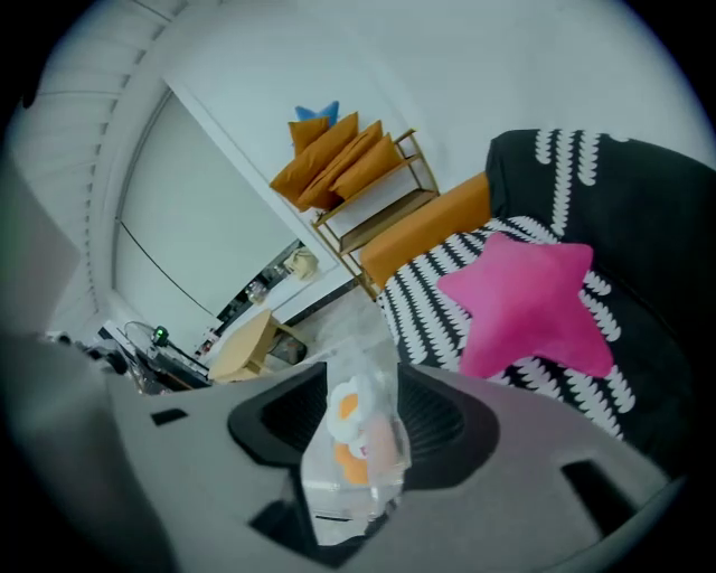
What's farther from the viewpoint: the spot at (x=484, y=349) or the spot at (x=322, y=311)? spot at (x=322, y=311)
In three-dimensional space, how far apart are the spot at (x=232, y=349) and the spot at (x=418, y=231) (centimeters)? Leave out the unit. 144.6
Can you tell how far the spot at (x=232, y=349) is from the camera (centimeters)? Leave out the unit. 104.2
Estimate the distance from the camera to the spot at (x=404, y=317). Use centimeters. Leave out the unit. 50.1
